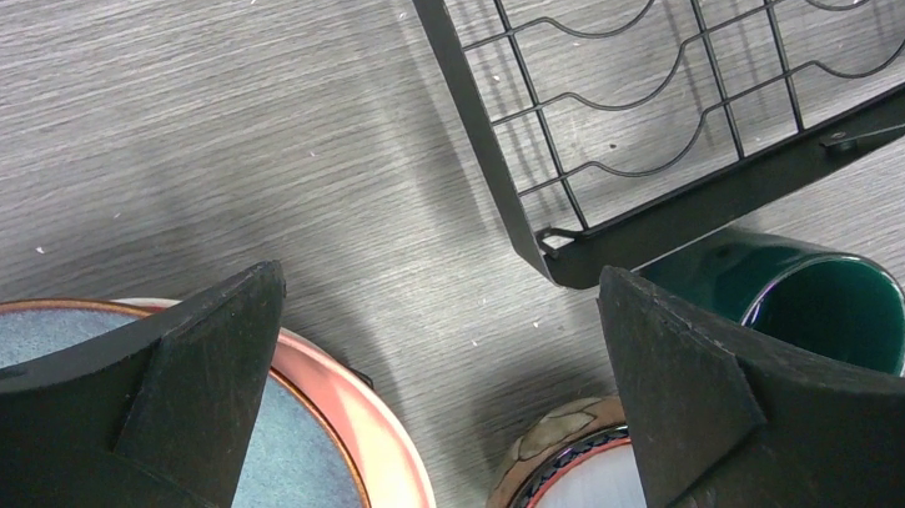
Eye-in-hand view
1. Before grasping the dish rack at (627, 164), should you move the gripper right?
Yes.
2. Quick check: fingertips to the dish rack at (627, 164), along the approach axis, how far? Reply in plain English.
0.120 meters more.
